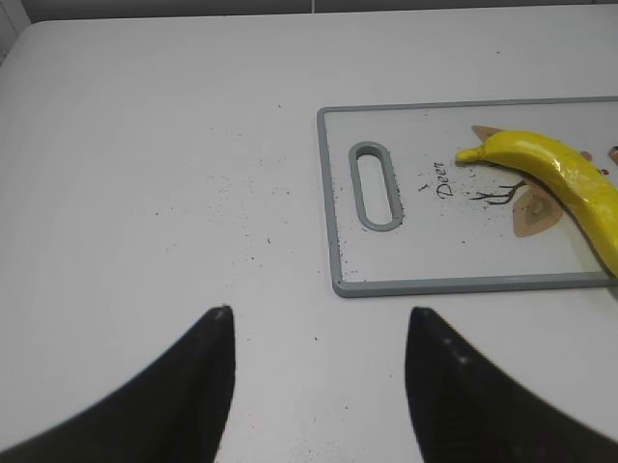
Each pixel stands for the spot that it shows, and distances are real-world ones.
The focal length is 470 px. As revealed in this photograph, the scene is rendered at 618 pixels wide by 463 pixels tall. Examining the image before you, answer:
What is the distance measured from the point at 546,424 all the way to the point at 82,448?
0.213 feet

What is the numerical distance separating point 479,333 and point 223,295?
7.84 inches

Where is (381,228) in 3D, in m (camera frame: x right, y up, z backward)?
(0.061, -0.010, -0.415)

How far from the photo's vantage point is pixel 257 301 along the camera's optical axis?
0.375 metres

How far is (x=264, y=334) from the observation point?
357 mm

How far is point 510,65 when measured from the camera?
573mm

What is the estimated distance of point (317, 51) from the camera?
1.938 ft

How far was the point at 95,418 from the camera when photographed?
0.071 m

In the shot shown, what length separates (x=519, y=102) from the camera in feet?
1.719

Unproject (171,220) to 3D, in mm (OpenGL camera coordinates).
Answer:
(-126, -3, -425)

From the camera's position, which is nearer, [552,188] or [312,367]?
[312,367]

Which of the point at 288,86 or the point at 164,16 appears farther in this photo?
the point at 164,16

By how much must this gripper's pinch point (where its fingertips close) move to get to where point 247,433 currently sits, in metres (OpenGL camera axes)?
(-0.045, -0.110, -0.194)

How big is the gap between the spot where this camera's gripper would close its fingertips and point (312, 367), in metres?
0.234

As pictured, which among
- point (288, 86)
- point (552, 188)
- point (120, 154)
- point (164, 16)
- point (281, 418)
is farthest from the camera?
point (164, 16)

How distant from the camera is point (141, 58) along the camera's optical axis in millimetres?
582

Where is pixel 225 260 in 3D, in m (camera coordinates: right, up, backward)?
(-0.073, -0.037, -0.399)

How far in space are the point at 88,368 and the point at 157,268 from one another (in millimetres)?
90

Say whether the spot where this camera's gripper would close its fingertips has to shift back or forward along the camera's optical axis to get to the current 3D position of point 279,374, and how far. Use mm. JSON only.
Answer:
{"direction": "forward", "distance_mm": 219}

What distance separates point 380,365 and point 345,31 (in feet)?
1.459

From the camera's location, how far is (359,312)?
0.369 meters

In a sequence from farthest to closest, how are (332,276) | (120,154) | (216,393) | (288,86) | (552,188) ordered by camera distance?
(288,86) > (120,154) > (552,188) > (332,276) > (216,393)

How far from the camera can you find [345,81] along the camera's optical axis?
0.554m

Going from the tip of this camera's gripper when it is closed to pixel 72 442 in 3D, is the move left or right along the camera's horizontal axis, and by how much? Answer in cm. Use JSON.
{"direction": "left", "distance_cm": 3.4}

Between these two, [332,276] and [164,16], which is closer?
[332,276]

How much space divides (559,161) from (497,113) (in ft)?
0.365

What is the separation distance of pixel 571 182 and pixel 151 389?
0.419 meters
